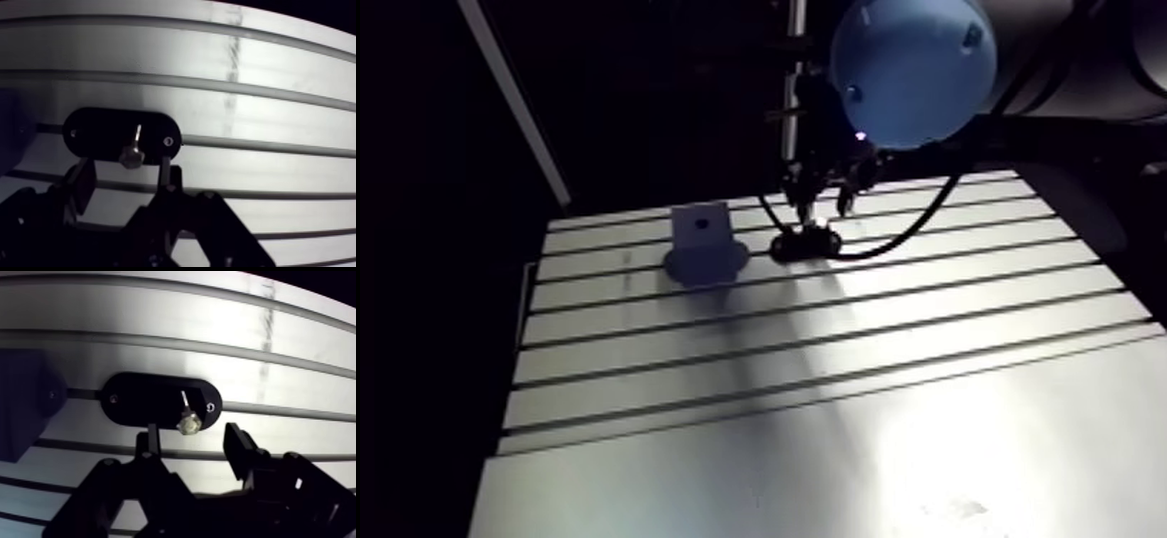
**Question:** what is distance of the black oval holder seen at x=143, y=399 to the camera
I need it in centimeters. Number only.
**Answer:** 22.3

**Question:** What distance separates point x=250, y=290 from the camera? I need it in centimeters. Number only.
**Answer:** 22.5

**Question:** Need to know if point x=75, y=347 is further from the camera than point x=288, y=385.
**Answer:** no

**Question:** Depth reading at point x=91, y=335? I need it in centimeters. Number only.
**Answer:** 22.0

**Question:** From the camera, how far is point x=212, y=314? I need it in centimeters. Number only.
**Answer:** 22.6

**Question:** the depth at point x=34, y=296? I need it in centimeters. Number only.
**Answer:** 19.8

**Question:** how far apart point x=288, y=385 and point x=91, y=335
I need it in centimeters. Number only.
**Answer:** 18.9

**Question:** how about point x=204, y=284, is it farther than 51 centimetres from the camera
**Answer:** no

